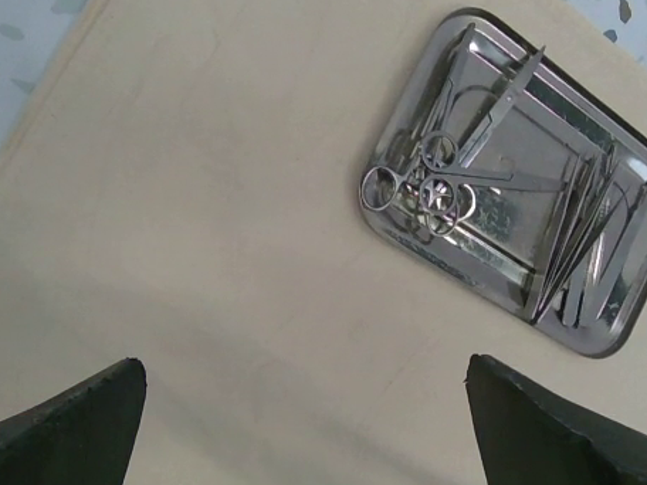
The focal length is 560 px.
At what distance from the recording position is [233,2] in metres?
0.330

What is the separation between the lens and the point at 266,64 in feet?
1.102

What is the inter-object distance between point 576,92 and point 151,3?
29.0 cm

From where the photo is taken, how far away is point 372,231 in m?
0.356

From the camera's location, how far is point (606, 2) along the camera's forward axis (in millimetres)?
407

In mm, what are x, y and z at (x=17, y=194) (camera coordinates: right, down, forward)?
(-163, -25, 299)

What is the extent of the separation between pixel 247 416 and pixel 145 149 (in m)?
0.169

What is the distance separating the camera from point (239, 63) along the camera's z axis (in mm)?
332

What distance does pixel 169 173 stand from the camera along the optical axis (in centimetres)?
32.1

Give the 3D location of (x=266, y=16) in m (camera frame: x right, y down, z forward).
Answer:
(-0.034, -0.134, 0.336)

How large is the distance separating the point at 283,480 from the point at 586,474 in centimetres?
29.5

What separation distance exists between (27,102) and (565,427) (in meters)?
0.307

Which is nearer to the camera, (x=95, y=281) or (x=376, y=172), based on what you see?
(x=95, y=281)

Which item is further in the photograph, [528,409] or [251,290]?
[251,290]

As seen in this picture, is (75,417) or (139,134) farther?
(139,134)

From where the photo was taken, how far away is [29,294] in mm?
300

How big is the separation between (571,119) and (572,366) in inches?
7.12

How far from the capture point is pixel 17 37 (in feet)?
0.978

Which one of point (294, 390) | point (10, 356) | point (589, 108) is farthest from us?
point (589, 108)

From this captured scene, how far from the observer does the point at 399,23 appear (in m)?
0.360

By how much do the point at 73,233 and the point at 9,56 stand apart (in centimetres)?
9.7

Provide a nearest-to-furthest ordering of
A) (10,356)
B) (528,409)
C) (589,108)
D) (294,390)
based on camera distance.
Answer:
(528,409) → (10,356) → (294,390) → (589,108)

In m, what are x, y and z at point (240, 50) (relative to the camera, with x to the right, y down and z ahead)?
(-0.049, -0.113, 0.332)
